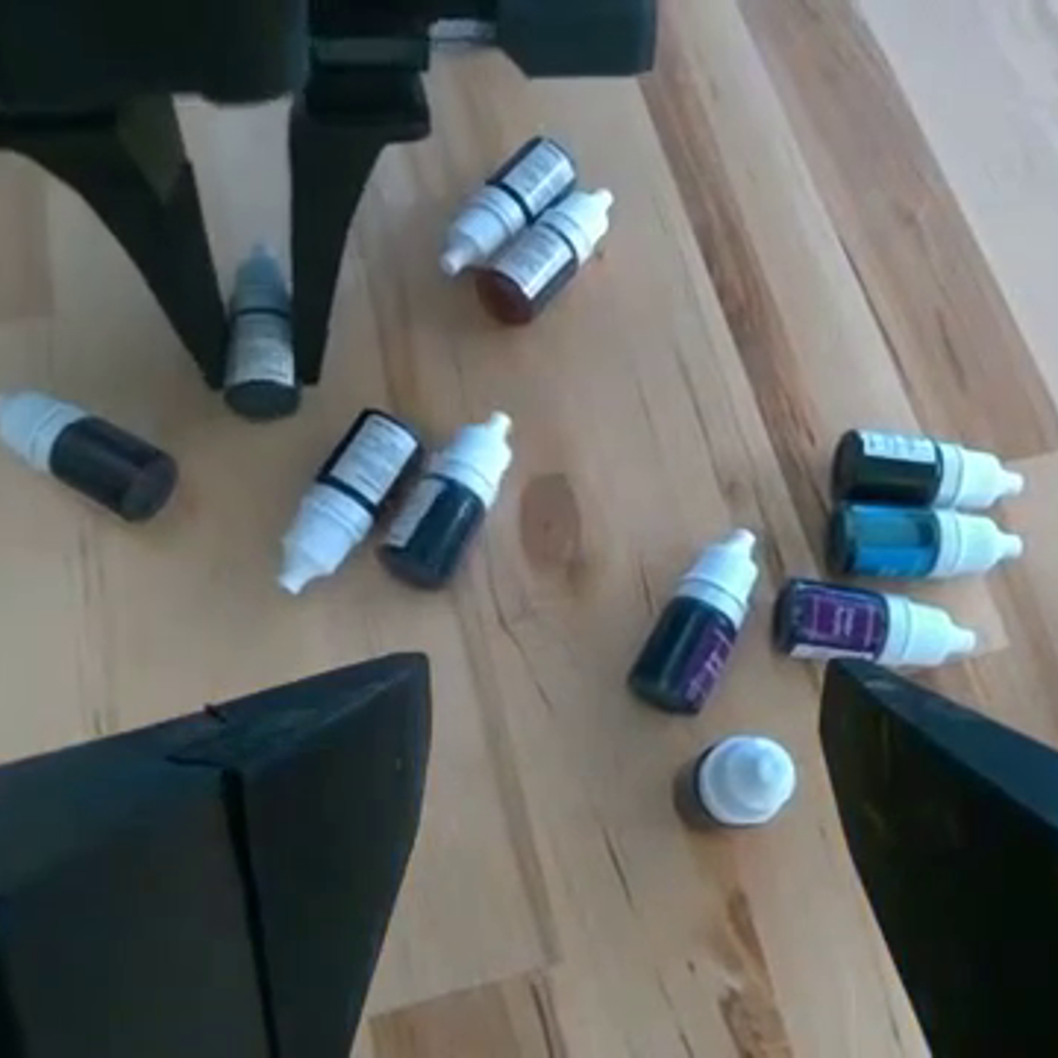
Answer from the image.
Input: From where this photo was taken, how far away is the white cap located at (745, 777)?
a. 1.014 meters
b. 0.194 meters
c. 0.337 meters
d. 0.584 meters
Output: b
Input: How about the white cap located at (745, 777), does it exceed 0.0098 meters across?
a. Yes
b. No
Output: a
